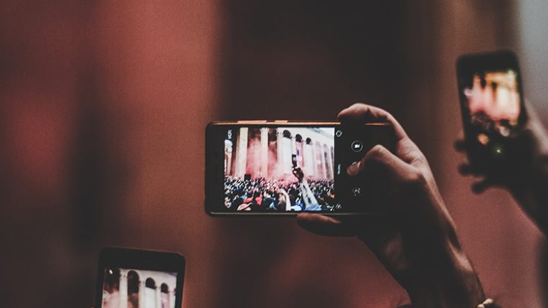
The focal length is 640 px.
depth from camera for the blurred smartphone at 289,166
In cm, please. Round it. 53 centimeters
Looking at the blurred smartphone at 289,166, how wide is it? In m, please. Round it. 0.08 meters
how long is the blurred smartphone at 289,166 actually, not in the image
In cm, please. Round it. 16 centimeters
